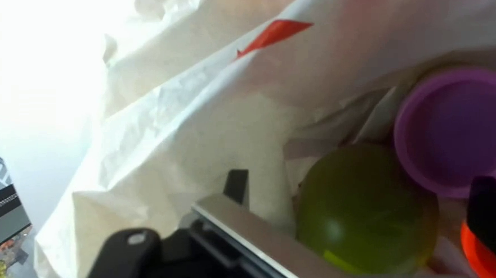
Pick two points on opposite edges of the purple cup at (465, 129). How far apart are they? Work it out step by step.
Actual span ~ 4.2 cm
Edge pixels: (446, 69), (481, 176)
Apparent span = sqrt((481 - 446)**2 + (176 - 69)**2) = 113 px
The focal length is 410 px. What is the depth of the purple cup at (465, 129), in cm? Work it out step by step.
Distance from the camera = focal length * actual span / apparent span = 410 * 4.2 / 113 = 15.2 cm
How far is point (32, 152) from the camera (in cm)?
27.9
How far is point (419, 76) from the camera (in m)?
0.173
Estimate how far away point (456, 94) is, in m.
0.152
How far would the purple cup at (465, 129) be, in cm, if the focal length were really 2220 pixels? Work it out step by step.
Distance from the camera = focal length * actual span / apparent span = 2220 * 4.2 / 113 = 82.5 cm
